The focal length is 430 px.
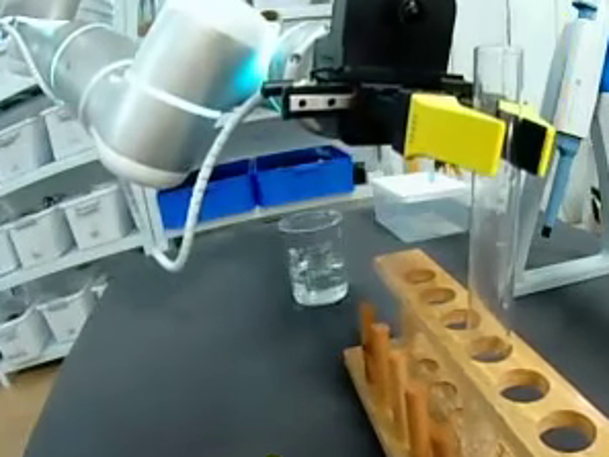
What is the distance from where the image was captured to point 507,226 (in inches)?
6.39

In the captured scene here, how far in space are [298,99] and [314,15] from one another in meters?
1.71

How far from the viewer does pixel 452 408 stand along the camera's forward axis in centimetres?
23.4

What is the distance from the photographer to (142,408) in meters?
0.32

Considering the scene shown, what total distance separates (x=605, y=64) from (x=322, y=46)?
227 mm

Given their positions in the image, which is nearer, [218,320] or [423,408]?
[423,408]

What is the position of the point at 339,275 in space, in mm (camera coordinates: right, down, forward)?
(35, 47, 434)

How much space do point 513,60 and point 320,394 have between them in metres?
0.25

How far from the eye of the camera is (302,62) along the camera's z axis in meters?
0.30

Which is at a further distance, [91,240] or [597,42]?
[91,240]

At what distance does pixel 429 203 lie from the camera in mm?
552

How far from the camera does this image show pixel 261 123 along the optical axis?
7.588ft

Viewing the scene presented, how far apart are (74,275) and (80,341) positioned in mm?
1926

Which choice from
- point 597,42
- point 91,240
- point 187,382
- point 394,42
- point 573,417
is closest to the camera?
point 573,417

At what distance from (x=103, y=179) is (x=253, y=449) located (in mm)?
2191

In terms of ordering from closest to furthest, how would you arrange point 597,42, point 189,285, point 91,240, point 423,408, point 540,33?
point 423,408, point 597,42, point 189,285, point 91,240, point 540,33

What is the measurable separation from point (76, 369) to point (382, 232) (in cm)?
44.1

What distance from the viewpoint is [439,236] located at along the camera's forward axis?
0.56m

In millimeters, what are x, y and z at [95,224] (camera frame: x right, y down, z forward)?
(-951, -63, 1791)

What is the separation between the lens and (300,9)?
169.1 centimetres

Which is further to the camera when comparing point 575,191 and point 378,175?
point 575,191

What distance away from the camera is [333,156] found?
82.82 inches

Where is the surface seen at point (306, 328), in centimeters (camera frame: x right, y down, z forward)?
(0.1, 9.2, 39.5)
